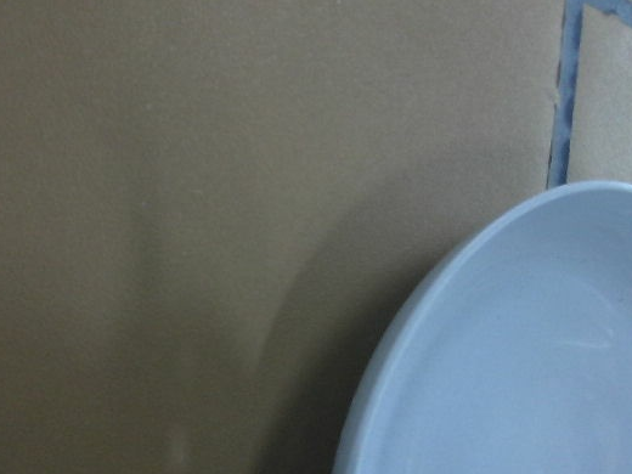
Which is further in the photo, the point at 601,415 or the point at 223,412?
the point at 601,415

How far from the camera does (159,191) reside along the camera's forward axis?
0.14 meters

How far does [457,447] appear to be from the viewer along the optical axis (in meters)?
0.17

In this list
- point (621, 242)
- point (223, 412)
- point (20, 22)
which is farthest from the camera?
point (621, 242)

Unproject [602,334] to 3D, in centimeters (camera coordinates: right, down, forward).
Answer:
(10.5, 3.6, 20.9)

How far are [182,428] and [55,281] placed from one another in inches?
1.88

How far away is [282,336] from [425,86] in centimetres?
8.8

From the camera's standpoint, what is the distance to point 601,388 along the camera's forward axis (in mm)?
210

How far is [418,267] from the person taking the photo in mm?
175

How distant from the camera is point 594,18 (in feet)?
0.70

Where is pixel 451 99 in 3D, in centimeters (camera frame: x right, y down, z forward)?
(4.3, -4.3, 18.0)

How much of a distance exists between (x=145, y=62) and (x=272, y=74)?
33 millimetres

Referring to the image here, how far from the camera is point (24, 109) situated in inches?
4.78

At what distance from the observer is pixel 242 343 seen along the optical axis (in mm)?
146

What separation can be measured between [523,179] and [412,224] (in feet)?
0.17

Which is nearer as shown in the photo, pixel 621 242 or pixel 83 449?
pixel 83 449

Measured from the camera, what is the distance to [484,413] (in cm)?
18.0

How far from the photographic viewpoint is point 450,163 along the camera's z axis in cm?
18.0

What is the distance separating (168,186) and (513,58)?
126 millimetres

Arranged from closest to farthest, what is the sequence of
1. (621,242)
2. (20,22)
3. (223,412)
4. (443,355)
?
(20,22) → (223,412) → (443,355) → (621,242)

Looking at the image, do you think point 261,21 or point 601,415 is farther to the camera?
point 601,415

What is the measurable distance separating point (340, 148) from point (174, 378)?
7.7 cm

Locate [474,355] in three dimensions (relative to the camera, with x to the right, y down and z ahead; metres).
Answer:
(0.050, 0.037, 0.177)
